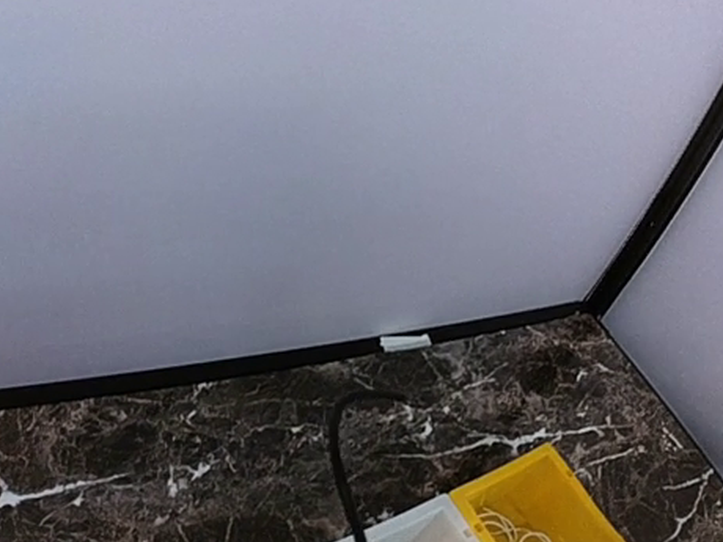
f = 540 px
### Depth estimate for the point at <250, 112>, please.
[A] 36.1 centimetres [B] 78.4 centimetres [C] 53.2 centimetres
[A] 36.1 centimetres

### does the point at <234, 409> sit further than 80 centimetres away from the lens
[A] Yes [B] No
[B] No

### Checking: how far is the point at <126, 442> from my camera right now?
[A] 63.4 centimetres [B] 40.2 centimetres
[B] 40.2 centimetres

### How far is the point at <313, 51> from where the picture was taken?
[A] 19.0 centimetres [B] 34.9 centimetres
[B] 34.9 centimetres

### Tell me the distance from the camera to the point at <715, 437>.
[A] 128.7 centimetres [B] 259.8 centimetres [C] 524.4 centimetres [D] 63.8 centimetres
[D] 63.8 centimetres

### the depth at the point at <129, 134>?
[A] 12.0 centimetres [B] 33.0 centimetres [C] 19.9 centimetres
[B] 33.0 centimetres

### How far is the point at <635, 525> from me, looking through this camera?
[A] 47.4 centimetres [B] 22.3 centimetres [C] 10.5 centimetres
[A] 47.4 centimetres

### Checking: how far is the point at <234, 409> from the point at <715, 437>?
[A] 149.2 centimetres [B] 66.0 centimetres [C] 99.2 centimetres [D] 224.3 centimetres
[B] 66.0 centimetres

